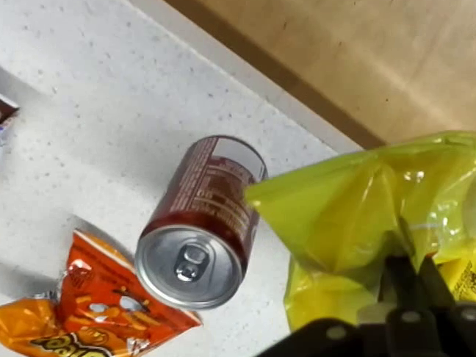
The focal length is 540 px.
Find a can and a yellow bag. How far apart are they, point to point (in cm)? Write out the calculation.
Can: pixel (202, 228), depth ≈ 25.6 cm
Yellow bag: pixel (410, 200), depth ≈ 16.1 cm
Offset across the image ≈ 8.3 cm
Depth offset = 25.6 - 16.1 = 9.5 cm
Distance = sqrt(offset across the image^2 + depth offset^2) = sqrt(8.3^2 + 9.5^2) = 12.6 cm
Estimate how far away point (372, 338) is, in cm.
12.4
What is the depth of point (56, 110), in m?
0.336
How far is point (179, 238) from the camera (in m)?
0.261
